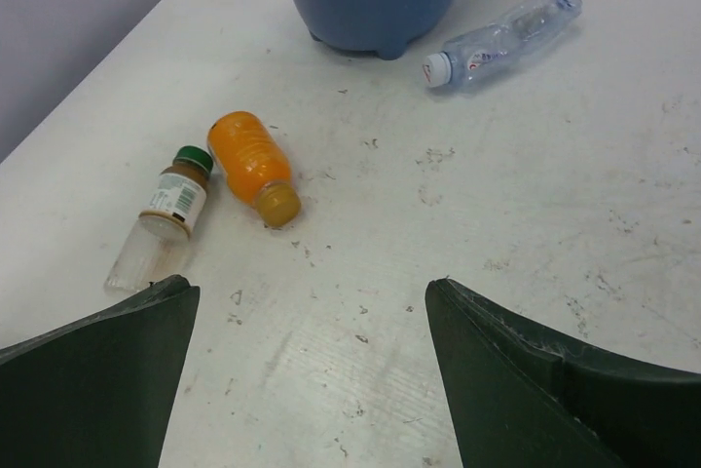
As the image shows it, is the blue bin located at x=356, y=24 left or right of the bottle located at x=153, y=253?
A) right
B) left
A

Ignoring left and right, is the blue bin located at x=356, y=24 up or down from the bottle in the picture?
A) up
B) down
A

